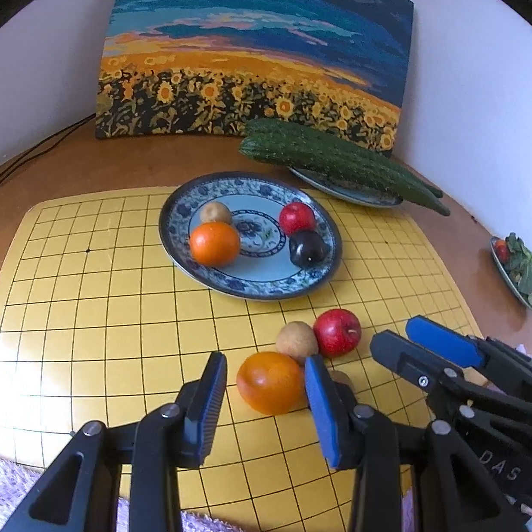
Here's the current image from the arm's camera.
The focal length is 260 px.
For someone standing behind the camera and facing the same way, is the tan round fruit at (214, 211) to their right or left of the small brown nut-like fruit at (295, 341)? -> left
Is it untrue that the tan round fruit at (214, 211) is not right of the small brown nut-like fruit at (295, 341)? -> no
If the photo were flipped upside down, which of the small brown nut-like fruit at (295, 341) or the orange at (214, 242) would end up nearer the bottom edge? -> the orange
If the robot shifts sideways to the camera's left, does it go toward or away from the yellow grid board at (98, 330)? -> toward
